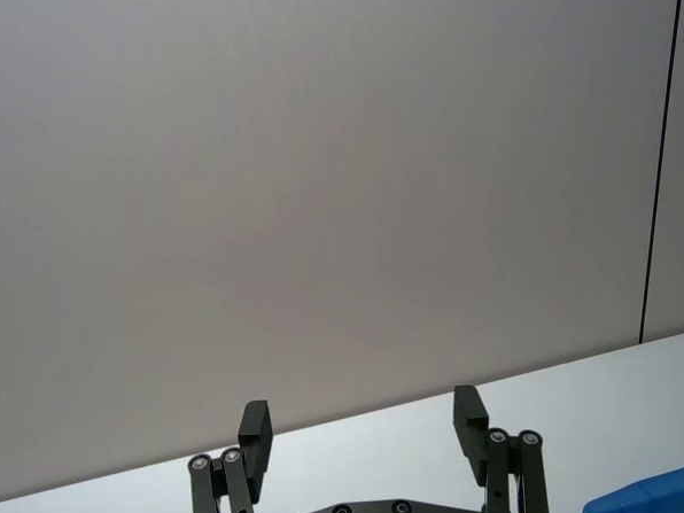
Checking: how far is pixel (418,72) from my camera right now? 41.3 cm.
Checking: how far is pixel (621,412) from my camera right now? 48.2 cm.
Say the depth of pixel (242,226). 44.2 cm.
Give me the depth of pixel (502,282). 51.3 cm.
